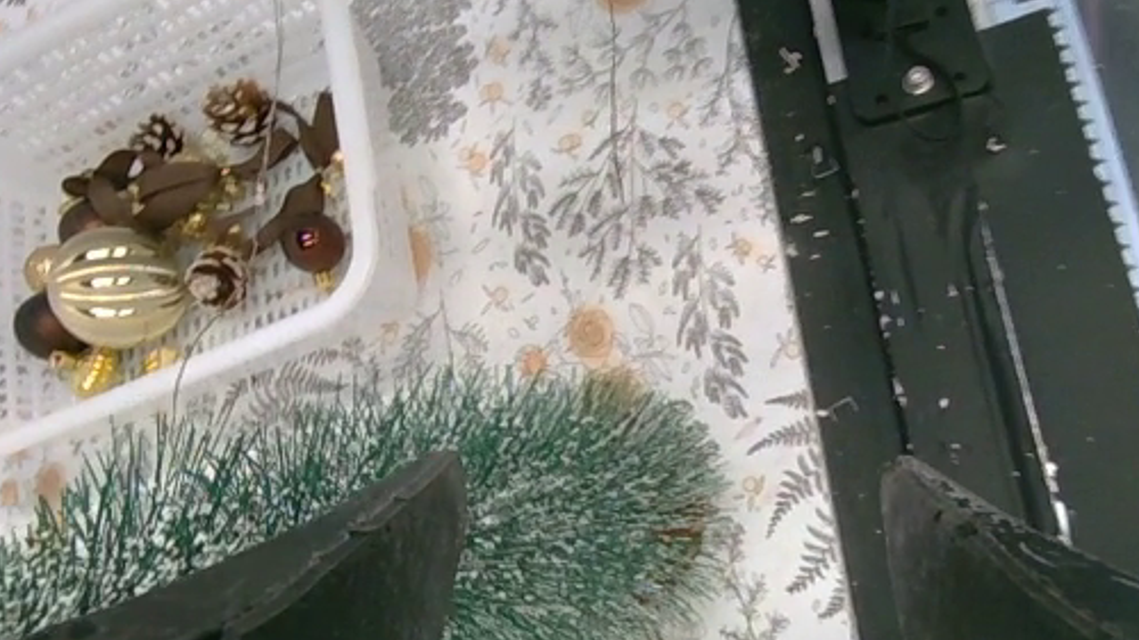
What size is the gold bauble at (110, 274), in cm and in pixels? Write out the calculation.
Physical span ~ 7.4 cm
Edge pixels: (95, 229), (134, 345)
Apparent span = sqrt((134 - 95)**2 + (345 - 229)**2) = 122 px
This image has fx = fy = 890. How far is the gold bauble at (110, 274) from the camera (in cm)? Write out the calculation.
Depth = focal length * physical span / apparent span = 890 * 7.4 / 122 = 54.0 cm
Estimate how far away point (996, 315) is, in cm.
43.7
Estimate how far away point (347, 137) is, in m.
0.448
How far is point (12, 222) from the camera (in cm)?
61.4
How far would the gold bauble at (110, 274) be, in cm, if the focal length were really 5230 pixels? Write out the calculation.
Depth = focal length * physical span / apparent span = 5230 * 7.4 / 122 = 317.2 cm
